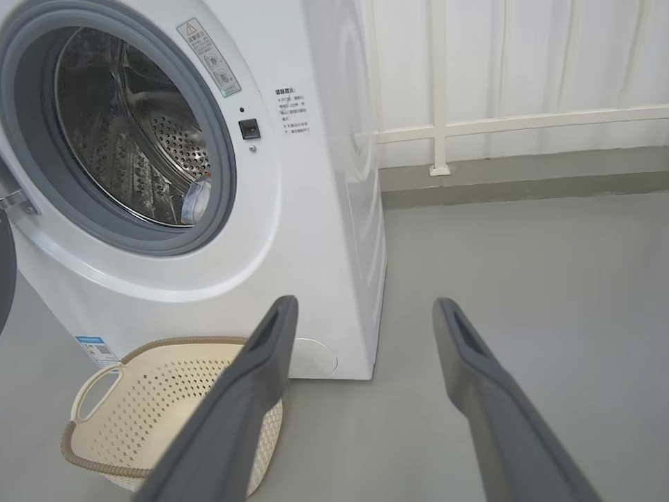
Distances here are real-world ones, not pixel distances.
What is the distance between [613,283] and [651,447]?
0.403 m

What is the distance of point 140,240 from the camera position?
1.804 feet

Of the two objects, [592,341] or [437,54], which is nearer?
[592,341]

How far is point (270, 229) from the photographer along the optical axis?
47.8 cm

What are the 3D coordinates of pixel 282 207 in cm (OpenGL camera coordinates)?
(-6.4, 5.5, -44.0)

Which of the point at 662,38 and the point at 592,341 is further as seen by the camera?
the point at 662,38

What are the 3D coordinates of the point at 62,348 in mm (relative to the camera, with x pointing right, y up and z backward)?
(-704, -255, -901)

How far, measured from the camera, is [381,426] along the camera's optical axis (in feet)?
1.774

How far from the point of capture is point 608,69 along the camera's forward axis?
98.2 centimetres

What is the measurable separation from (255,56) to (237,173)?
0.146m

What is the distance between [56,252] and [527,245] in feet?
3.440

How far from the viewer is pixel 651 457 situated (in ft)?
1.348

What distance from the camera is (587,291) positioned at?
2.331 feet

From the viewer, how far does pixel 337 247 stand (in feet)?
1.497

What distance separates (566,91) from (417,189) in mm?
564

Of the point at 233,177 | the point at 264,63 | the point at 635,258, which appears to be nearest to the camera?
the point at 264,63

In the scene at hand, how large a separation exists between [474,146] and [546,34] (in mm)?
396

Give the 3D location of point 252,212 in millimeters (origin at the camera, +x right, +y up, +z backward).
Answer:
(-111, 53, -477)

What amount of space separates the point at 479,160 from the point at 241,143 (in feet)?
3.596

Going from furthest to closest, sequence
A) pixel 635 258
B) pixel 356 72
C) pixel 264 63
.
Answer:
pixel 635 258 → pixel 356 72 → pixel 264 63

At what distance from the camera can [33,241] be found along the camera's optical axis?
55.6 centimetres

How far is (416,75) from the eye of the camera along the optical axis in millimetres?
1087

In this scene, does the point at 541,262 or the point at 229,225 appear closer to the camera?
the point at 229,225
